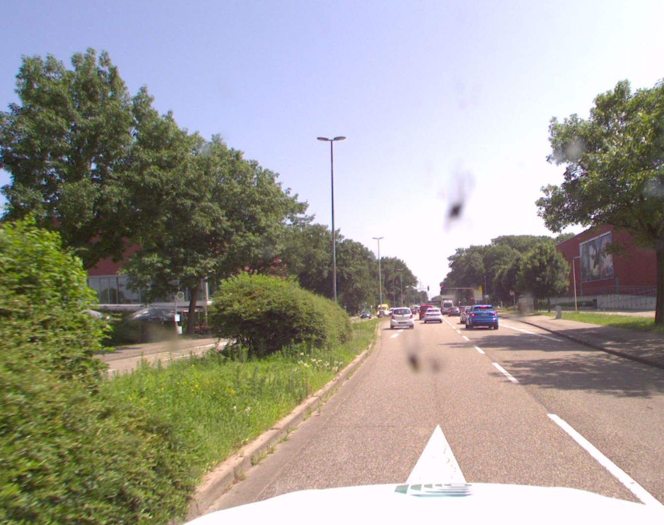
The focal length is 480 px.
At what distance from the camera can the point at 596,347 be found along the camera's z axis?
1458 centimetres

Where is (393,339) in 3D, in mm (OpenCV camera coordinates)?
(2996, 3571, 21878)

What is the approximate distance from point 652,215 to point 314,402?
14820 mm

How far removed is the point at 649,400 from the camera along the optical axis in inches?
249

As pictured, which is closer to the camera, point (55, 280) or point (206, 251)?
point (55, 280)

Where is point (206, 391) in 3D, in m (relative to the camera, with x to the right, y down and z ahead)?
(-1.37, 1.47, 5.76)

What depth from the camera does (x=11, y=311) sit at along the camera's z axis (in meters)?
3.68

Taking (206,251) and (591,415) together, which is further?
(206,251)

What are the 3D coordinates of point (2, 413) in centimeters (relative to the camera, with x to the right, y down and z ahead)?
(-143, 68, 243)

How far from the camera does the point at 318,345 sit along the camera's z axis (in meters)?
11.9

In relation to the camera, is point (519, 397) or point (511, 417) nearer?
point (511, 417)

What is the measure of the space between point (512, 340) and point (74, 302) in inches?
722

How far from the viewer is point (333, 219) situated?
82.5 feet

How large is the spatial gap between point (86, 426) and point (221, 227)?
34.3 metres

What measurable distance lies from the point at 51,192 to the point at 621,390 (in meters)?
25.1

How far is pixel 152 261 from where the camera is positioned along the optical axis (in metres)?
33.5

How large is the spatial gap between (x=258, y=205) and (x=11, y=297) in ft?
116

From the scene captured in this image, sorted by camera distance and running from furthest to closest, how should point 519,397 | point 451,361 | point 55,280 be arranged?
point 451,361 → point 519,397 → point 55,280

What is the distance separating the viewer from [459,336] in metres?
23.4

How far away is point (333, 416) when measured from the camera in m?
6.69

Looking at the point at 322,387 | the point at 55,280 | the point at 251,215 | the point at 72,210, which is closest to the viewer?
the point at 55,280

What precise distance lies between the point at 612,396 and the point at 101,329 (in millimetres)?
6999

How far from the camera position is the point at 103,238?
82.3 ft
